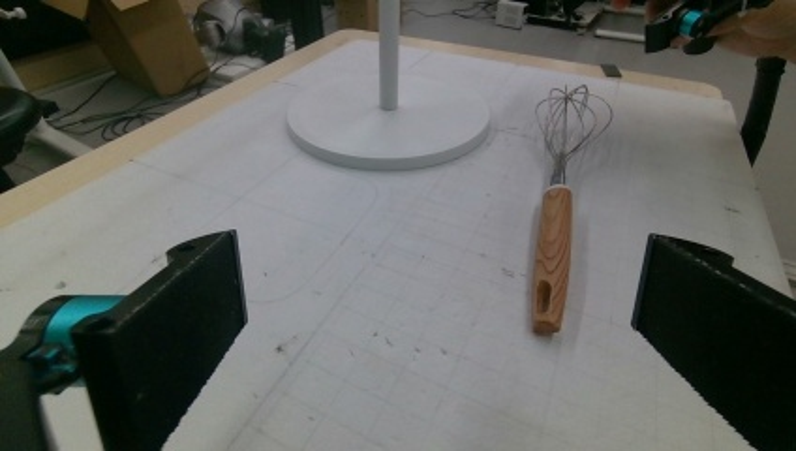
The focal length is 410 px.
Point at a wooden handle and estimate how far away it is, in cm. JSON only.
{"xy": [551, 264], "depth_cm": 24.7}
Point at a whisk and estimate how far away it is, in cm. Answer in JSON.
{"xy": [573, 113], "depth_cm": 44.5}
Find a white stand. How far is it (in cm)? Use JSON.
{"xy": [410, 130], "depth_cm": 38.8}
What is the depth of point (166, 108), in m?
1.841
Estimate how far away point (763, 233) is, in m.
0.298
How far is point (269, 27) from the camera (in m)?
2.128
